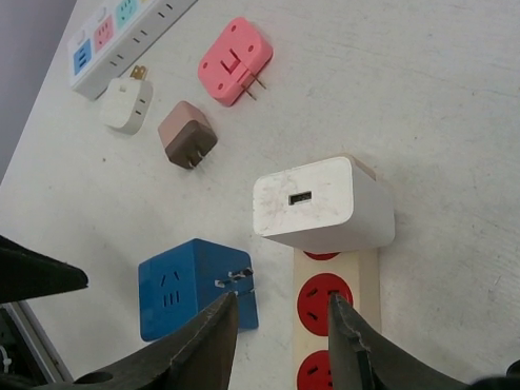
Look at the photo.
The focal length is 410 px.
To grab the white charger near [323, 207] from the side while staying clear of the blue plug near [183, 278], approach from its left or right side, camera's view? right
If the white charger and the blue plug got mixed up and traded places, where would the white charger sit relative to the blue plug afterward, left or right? left
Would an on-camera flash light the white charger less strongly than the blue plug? no
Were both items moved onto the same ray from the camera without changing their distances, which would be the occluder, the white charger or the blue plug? the white charger
